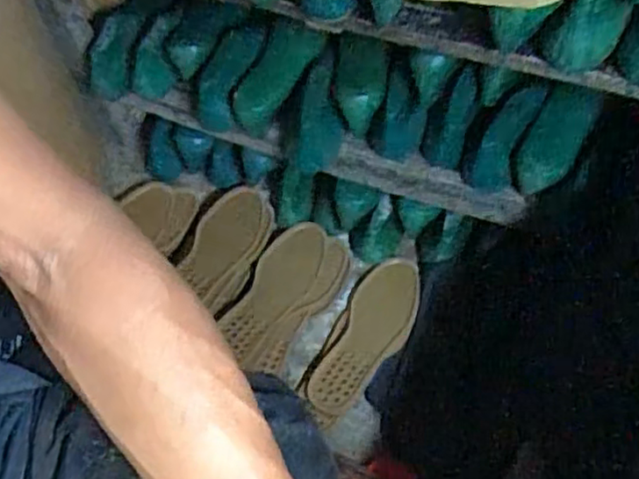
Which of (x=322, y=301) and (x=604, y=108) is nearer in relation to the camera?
(x=604, y=108)

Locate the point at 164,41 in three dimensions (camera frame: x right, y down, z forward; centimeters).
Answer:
(-24.3, -31.1, 101.2)

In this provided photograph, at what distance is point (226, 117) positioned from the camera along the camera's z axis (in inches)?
39.71

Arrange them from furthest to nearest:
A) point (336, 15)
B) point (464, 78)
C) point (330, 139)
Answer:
1. point (330, 139)
2. point (464, 78)
3. point (336, 15)

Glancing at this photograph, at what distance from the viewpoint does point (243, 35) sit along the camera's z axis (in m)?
0.955

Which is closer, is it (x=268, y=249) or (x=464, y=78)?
(x=464, y=78)

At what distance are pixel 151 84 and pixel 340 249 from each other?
0.400 m

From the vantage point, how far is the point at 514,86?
801 mm

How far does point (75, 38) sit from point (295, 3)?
1.584 ft

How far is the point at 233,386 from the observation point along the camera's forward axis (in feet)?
1.074

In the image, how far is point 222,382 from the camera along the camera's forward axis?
32.3cm

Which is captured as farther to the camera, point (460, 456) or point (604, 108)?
point (460, 456)

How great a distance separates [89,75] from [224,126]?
24.3 centimetres

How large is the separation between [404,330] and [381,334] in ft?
0.114

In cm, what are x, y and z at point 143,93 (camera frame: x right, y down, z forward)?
(-28.5, -23.7, 104.6)

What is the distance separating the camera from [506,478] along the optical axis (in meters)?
0.820

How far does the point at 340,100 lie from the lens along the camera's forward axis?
92.2 centimetres

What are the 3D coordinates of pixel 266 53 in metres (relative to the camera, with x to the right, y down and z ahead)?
(-0.076, -0.268, 0.928)

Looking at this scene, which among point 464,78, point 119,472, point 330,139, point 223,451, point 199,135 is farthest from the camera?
point 199,135

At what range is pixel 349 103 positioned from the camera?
91.5cm

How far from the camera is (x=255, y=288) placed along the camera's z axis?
3.359 feet

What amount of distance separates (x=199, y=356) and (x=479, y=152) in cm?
65.2

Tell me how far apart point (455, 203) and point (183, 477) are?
68.9 centimetres
